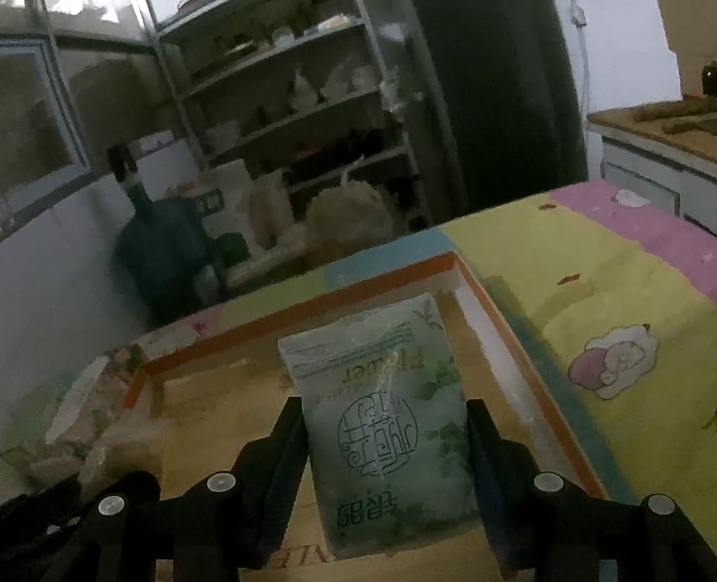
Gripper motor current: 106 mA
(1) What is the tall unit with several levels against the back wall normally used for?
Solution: It is normally used for storing and displaying items.
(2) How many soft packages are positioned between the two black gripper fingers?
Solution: There is one package between the gripper fingers.
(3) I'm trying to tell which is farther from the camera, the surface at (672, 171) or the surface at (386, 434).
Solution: The surface at (672, 171)
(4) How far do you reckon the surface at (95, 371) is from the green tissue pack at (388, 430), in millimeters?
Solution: 316 mm
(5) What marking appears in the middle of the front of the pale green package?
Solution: A circular emblem of dark lines
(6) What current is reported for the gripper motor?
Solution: 106 mA
